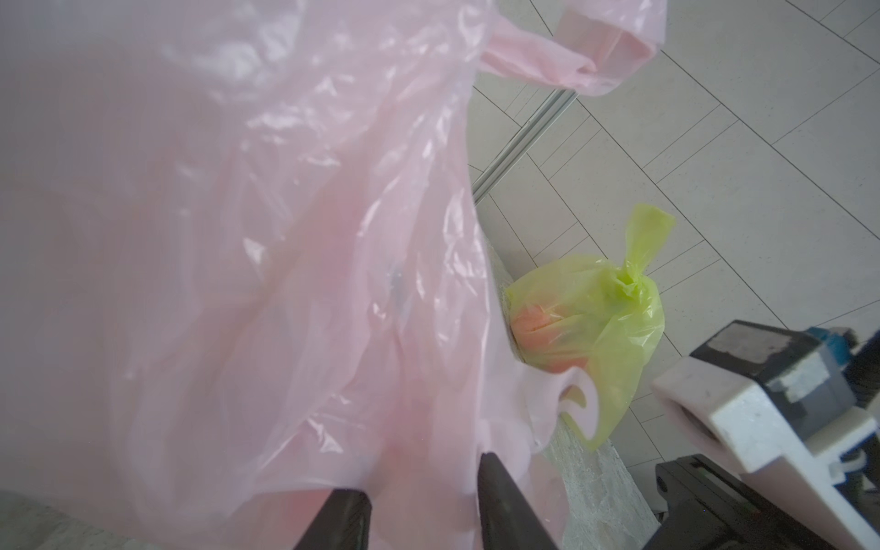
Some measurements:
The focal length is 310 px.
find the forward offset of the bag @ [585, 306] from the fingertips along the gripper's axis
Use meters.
0.337 m
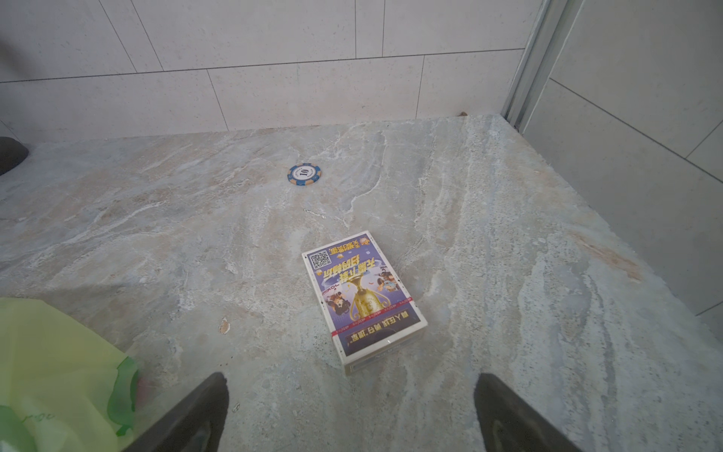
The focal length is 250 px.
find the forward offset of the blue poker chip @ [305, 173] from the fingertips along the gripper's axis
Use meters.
0.246 m
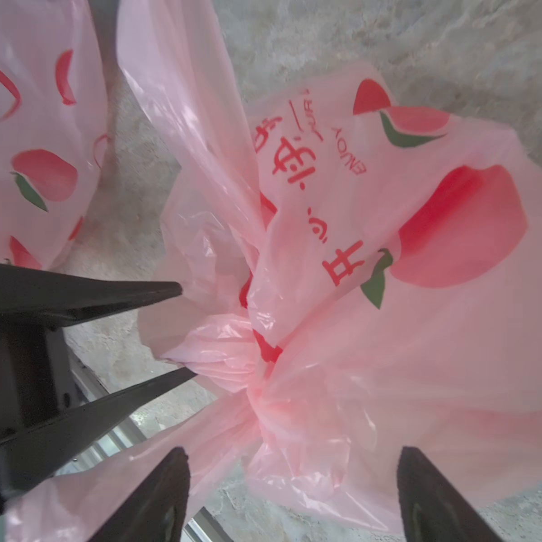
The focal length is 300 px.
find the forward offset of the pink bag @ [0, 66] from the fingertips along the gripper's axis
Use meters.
0.292 m
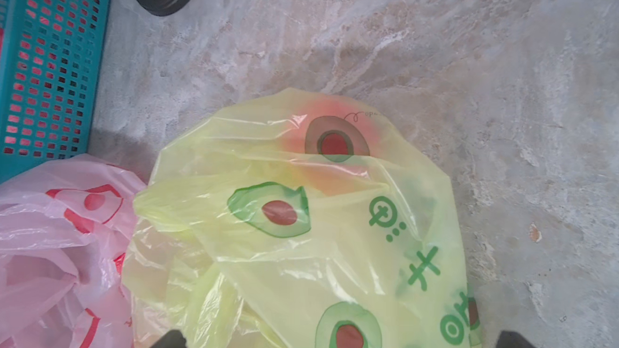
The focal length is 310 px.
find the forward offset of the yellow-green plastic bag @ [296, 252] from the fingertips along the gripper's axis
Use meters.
0.068 m
